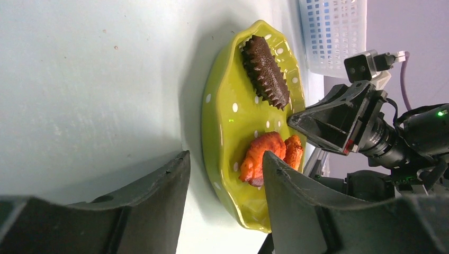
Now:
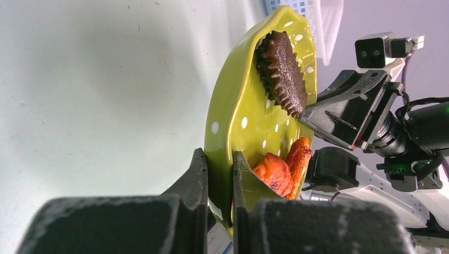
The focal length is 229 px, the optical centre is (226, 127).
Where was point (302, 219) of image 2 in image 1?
on the gripper
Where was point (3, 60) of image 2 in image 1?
[118, 107]
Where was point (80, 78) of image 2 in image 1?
[176, 119]
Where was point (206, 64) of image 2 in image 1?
hidden
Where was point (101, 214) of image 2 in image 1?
on the gripper
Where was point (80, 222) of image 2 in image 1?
on the gripper
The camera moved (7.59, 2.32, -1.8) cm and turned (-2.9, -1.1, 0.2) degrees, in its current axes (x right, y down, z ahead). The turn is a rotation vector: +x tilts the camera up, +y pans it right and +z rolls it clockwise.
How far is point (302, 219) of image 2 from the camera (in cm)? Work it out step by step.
Same point in image 1: it moves with the camera, so can't triangulate
Estimated depth ≈ 3.2 cm
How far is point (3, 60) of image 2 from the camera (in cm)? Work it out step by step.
Same point in image 1: (118, 107)
Lens distortion: small
Without the rotation = (118, 107) rotated by (2.9, 1.1, -0.2) degrees = (123, 96)
Disparity in x = 123 − 3 = 120 px
Pixels from centre = 123 − 226 = -103 px
Depth = (focal length × move right − pixels from centre × move ahead) / disparity = (229 × 7.59 − (-103) × (-1.8)) / 120 = (1738.11 − 185.4) / 120 = 1552.71 / 120 = 12.9 cm
